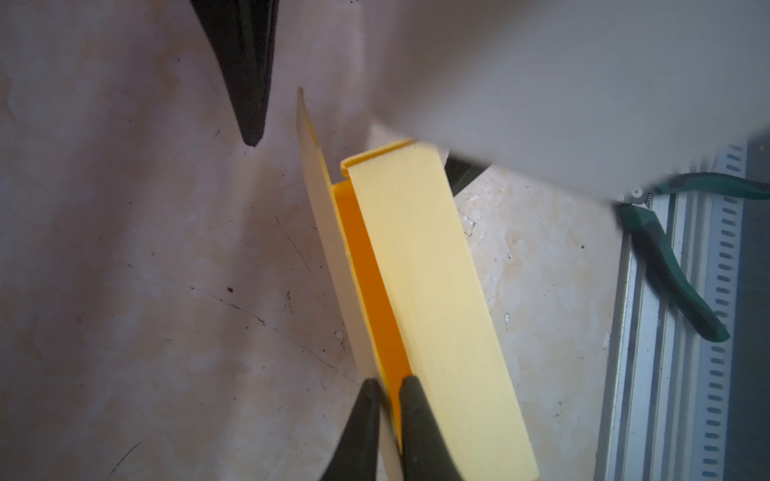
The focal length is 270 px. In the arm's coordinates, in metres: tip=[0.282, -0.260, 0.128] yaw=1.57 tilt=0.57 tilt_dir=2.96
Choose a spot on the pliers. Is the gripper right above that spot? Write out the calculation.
Pliers: at (640, 223)
Going straight down, the gripper lands at: (388, 394)
Offset right in the image ≈ 0.243 m
Offset up in the image ≈ 0.076 m
Image right, in the arm's axes = (cos(yaw), sin(yaw)) = (cos(1.57), sin(1.57)) = (0.001, 1.000)
Image up, in the arm's axes = (-sin(yaw), cos(yaw)) = (-1.000, 0.001)
Move = offset right × image right + offset up × image up = 0.243 × (0.001, 1.000) + 0.076 × (-1.000, 0.001) = (-0.076, 0.243) m
Target = tip + move = (0.282, -0.260) + (-0.076, 0.243) = (0.206, -0.017) m
Distance to move = √((-0.076)² + 0.243²) = 0.255 m
Lined up (within 0.02 m)? 0.255 ≥ 0.02, so no
